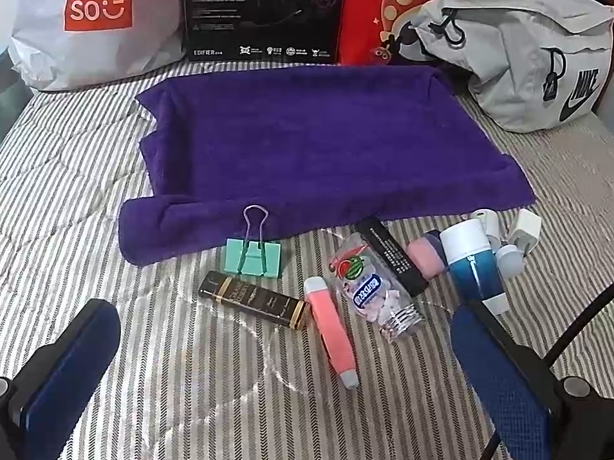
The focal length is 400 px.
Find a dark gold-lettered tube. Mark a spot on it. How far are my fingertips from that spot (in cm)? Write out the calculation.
Where the fingertips would meet: pixel (285, 292), depth ≈ 13.1 cm
Dark gold-lettered tube: pixel (253, 298), depth ≈ 27.4 cm
Forward = object depth − fingertip depth = 27.4 − 13.1 = 14.3 cm
Right of the fingertips ≈ -2.3 cm
Down from the fingertips ≈ 4.3 cm
Straight-line distance = √(forward² + right² + down²) = √(14.3² + (-2.3)² + 4.3²) = 15.1 cm
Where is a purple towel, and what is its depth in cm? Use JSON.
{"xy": [311, 141], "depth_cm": 41.1}
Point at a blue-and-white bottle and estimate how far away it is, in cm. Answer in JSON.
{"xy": [473, 260], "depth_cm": 26.7}
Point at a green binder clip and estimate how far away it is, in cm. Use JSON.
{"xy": [253, 255], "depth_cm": 29.6}
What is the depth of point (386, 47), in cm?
50.9
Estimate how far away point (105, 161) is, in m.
0.385
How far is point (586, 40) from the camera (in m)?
0.428
